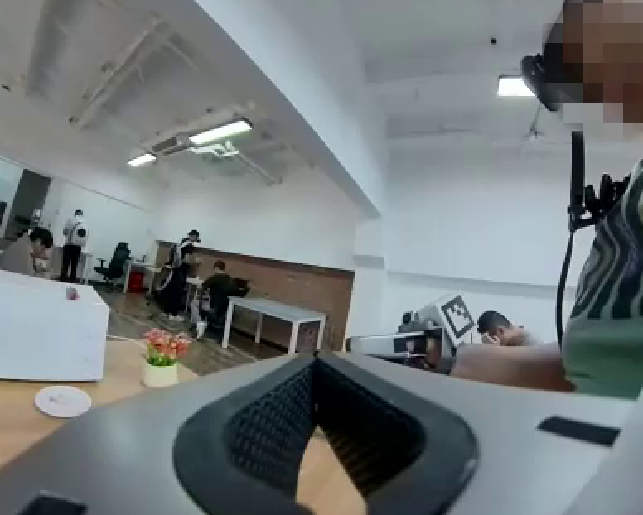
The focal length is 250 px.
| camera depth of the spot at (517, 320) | 8.2 feet. |
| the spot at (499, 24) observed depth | 4.3 feet. |
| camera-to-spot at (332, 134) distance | 5.5 feet. |
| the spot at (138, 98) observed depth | 9.6 feet. |
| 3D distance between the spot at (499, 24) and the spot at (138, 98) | 15.7 feet. |
